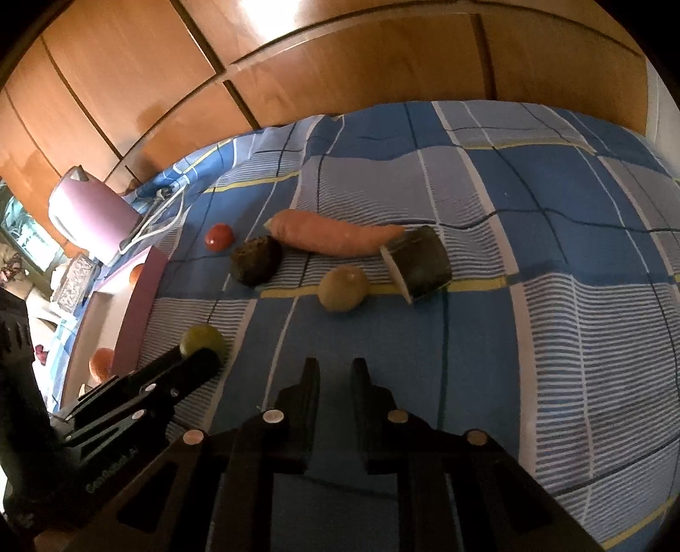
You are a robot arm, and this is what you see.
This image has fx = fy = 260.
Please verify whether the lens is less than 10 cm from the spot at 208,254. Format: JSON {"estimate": false}
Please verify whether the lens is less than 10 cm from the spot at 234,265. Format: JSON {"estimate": false}
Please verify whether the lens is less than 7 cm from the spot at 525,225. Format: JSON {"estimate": false}
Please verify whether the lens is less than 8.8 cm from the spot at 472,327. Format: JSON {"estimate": false}
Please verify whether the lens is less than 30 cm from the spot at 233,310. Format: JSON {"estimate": true}
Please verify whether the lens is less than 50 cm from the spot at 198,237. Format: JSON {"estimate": true}
